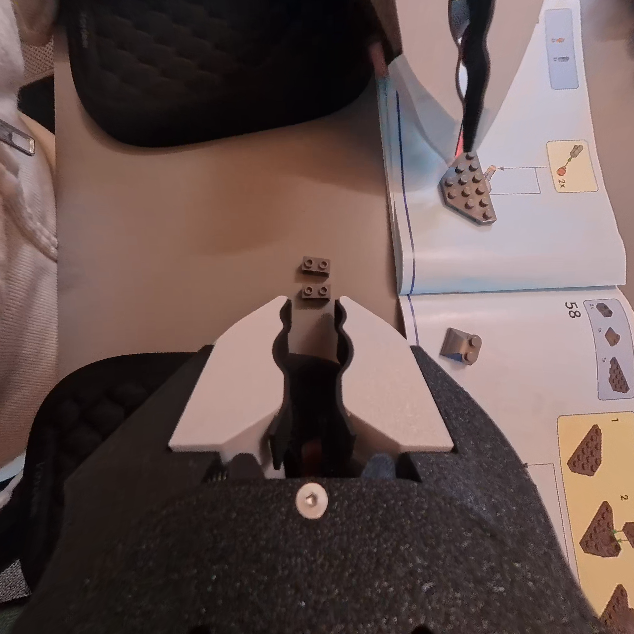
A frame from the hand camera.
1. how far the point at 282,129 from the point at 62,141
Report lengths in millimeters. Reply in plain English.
The direct distance between the point at 282,129 and the point at 62,141 works out to 141 millimeters.
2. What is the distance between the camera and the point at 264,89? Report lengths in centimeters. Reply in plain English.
The point at 264,89 sits 15.4 centimeters from the camera.
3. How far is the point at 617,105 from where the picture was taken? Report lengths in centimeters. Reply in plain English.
From the lens, the point at 617,105 is about 16.9 centimeters away.
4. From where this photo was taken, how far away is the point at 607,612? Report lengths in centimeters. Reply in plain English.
The point at 607,612 has a depth from the camera of 13.7 centimeters.
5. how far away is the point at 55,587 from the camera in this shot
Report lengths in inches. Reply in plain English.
The point at 55,587 has a depth from the camera of 1.7 inches.
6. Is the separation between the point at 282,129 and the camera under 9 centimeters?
no
